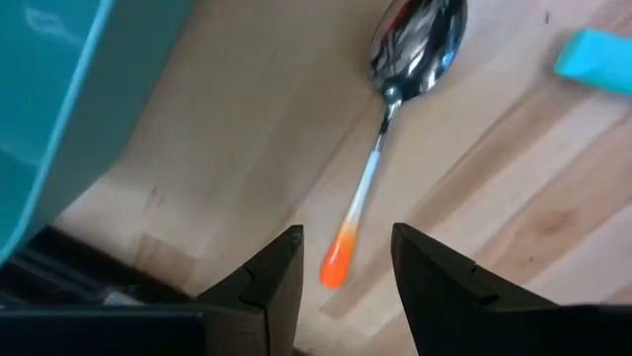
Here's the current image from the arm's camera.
Is the small spoon seen at [416, 57] less than 0.07 m out from the lens? no
Which is the more distant of the spot at pixel [602, 72] and the spot at pixel [162, 335]? spot at pixel [602, 72]
what depth is the spot at pixel [347, 272] at
Use metres. No need to be exact. Digits only. 0.20
